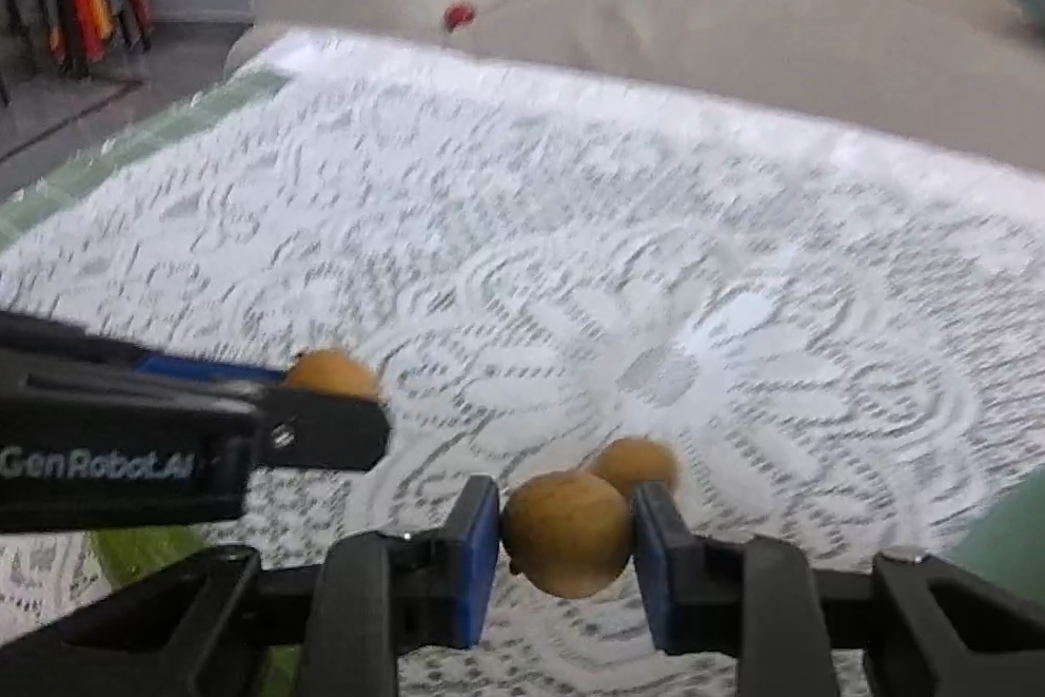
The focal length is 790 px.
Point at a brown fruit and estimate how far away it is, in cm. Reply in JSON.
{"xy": [566, 527], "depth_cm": 13.5}
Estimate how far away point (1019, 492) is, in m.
0.15
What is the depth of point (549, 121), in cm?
52.9
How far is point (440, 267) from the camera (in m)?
0.39
